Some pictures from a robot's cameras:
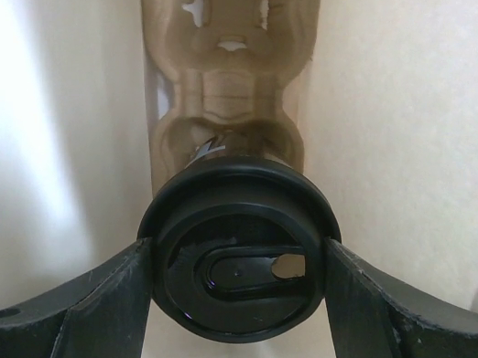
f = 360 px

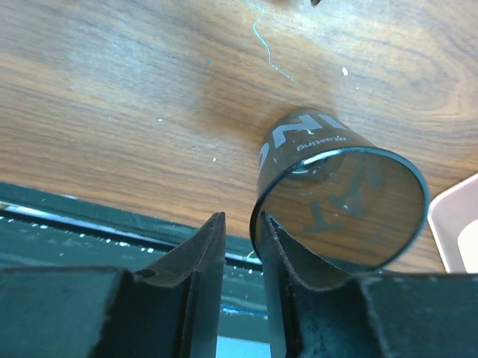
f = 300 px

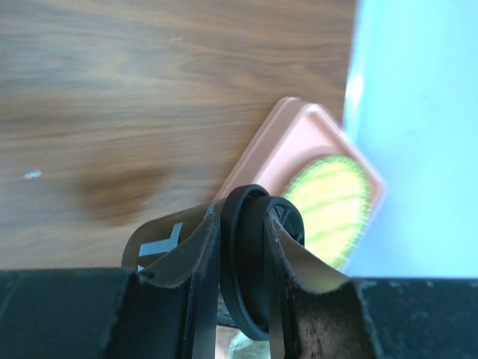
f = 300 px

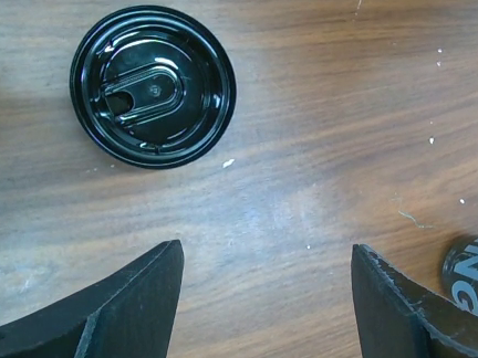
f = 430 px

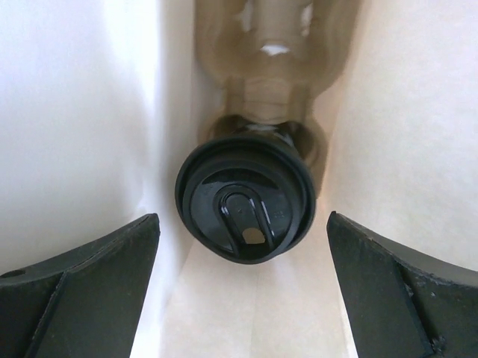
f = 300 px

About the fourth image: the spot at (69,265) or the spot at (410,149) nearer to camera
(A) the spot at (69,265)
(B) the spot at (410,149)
A
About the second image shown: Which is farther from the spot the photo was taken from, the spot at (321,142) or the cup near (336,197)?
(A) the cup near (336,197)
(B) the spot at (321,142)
A
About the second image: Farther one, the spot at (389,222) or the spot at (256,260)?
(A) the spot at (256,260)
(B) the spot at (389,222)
A
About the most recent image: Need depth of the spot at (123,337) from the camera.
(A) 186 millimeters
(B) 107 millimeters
B
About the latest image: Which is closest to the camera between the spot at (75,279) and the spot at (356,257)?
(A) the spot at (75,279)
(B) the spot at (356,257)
A
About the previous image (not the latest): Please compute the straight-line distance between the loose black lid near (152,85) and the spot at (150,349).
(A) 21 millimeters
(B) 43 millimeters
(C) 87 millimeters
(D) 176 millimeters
D
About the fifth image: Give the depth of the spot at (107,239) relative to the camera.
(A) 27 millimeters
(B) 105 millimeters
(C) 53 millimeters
B
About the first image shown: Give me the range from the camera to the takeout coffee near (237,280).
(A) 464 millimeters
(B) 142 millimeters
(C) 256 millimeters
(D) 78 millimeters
B
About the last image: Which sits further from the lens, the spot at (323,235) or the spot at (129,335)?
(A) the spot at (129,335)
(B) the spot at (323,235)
B
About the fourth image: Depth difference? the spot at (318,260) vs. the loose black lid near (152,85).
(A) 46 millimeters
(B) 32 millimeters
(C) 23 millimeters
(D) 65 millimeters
D
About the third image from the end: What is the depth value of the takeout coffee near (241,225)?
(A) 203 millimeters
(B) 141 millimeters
B
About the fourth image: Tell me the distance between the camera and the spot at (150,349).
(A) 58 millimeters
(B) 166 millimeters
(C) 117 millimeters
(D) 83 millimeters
C
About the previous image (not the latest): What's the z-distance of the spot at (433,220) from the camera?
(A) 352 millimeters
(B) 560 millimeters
A
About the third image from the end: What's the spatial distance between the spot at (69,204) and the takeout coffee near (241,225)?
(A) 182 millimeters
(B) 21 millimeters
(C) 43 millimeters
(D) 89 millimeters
A
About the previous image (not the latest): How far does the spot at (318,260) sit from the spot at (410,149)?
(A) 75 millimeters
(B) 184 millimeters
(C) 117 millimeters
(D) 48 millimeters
C
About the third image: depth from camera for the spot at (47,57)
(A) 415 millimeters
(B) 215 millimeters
B
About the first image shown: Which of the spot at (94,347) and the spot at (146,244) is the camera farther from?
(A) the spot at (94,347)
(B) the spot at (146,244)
B
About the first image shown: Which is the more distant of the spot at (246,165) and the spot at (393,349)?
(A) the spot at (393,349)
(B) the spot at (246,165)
B
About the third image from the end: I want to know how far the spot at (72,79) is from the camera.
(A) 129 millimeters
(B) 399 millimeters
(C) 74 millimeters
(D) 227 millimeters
D
